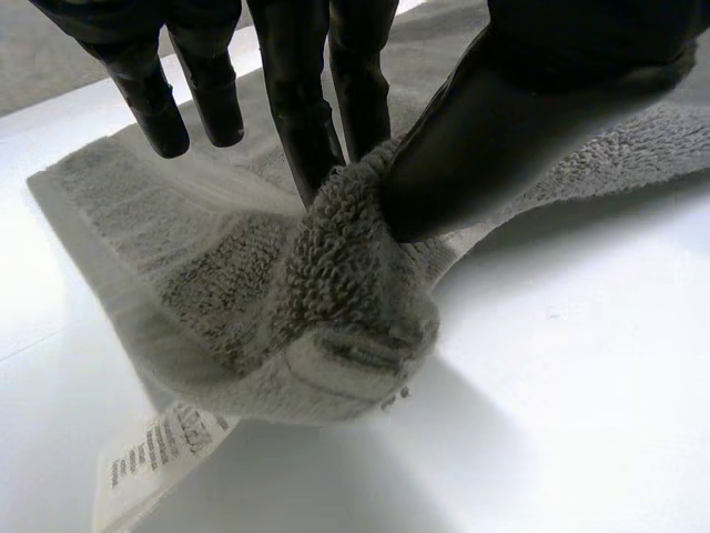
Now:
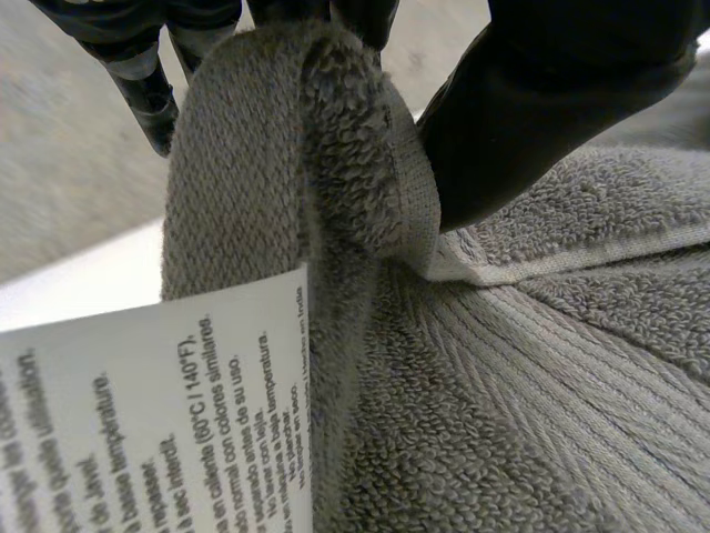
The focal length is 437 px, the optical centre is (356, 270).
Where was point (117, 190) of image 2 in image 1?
[55, 52]
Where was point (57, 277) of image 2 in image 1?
[10, 124]
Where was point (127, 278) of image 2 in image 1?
[67, 125]
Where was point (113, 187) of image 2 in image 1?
[51, 48]
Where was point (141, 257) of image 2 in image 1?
[79, 110]
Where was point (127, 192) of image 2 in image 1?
[64, 55]
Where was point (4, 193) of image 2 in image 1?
out of view
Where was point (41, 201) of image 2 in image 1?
out of view
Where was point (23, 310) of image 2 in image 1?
out of view
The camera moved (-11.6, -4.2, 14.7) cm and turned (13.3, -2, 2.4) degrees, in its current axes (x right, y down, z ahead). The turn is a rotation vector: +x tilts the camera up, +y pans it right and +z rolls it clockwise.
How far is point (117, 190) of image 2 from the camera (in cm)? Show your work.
Same point in image 1: (55, 52)
Lens distortion: small
Without the rotation = (55, 52) rotated by (-13.3, 2, -2.4) degrees = (93, 181)
Shift in x = 93 - 117 = -24 px
Pixels from centre = 93 - 356 = -263 px
Depth = (focal length × move right - pixels from centre × move ahead) / shift = (437 × (-11.6) - (-263) × 14.7) / (-24) = (-5069.2 - (-3866.1)) / (-24) = -1203.1 / (-24) = 50.1 cm
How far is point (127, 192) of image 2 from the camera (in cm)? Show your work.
Same point in image 1: (64, 55)
Lens distortion: small
Without the rotation = (64, 55) rotated by (-13.3, 2, -2.4) degrees = (101, 184)
Shift in x = 101 - 127 = -26 px
Pixels from centre = 101 - 356 = -255 px
Depth = (focal length × move right - pixels from centre × move ahead) / shift = (437 × (-11.6) - (-255) × 14.7) / (-26) = (-5069.2 - (-3748.5)) / (-26) = -1320.7 / (-26) = 50.8 cm
